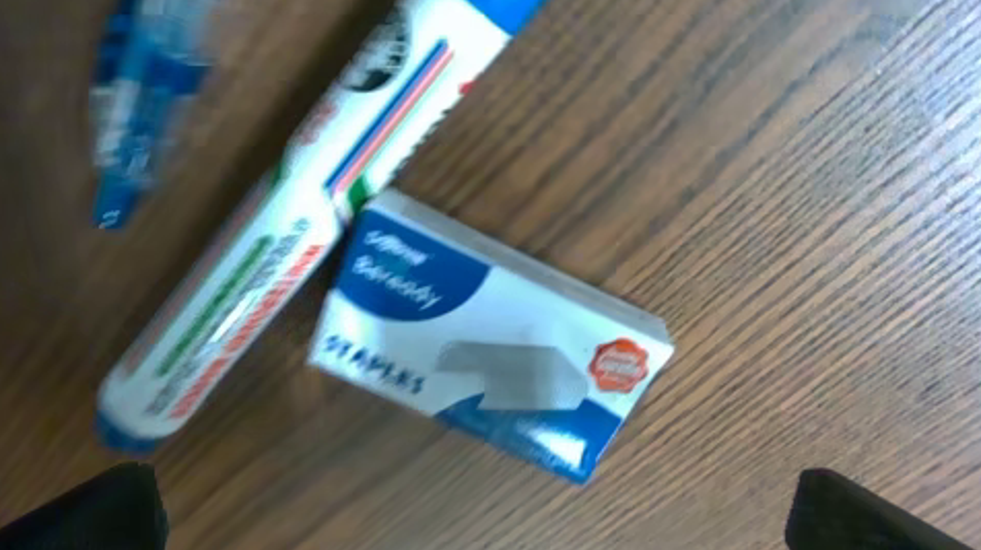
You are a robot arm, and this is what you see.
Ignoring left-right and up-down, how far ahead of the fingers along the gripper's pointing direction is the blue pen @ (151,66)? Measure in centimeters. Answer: 3.2 cm.
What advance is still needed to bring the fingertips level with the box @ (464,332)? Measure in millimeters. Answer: 18 mm.
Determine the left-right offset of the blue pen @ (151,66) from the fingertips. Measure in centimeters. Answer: Left by 5.0 cm.
